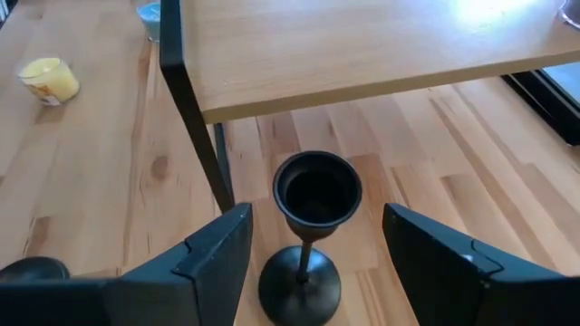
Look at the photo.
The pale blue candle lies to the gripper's left.
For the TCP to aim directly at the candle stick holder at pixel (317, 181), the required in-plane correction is 0.2 centimeters to the left and 0.9 centimeters up.
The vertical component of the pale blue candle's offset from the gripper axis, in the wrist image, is 9.8 centimeters up.
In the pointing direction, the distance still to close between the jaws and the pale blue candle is 35.6 centimeters.
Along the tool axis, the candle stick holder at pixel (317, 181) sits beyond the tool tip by 0.8 centimeters.
